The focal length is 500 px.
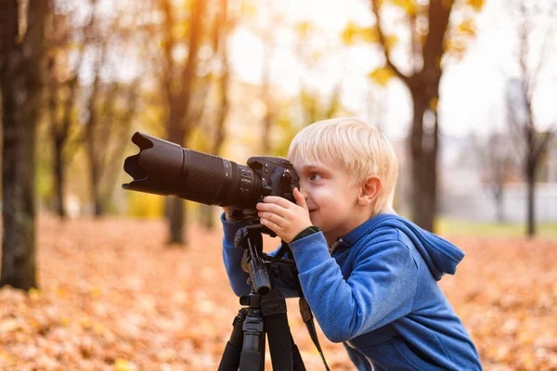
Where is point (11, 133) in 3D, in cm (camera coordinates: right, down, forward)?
(-247, -49, 466)

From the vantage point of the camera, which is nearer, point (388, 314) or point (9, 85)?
point (388, 314)

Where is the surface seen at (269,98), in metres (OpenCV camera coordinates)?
(-0.36, -3.57, 20.75)

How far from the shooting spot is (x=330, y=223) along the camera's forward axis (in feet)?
5.81

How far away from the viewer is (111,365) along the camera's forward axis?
3.27m

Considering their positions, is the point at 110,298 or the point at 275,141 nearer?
the point at 110,298

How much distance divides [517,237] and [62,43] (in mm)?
13924

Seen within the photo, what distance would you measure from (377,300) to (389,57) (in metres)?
5.01

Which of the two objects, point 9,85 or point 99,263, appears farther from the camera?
point 99,263

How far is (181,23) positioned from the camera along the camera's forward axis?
10281mm

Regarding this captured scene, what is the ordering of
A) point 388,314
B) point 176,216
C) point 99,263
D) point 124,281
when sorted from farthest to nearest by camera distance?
point 176,216 → point 99,263 → point 124,281 → point 388,314

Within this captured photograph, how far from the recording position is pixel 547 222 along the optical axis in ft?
97.5

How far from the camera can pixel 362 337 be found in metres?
1.76

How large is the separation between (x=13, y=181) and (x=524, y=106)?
49.9 feet

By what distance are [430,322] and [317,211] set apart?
0.54 m

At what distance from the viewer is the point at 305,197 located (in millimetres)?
1757

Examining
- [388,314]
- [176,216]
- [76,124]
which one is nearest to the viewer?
[388,314]

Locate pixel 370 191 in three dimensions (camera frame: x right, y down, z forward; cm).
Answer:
(33, 2, 181)

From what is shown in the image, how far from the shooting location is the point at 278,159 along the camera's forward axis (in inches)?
68.1

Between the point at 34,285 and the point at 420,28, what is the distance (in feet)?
21.7

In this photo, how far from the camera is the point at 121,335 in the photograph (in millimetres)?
3865

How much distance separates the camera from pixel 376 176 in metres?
1.78

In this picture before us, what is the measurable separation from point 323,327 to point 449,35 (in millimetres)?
7582
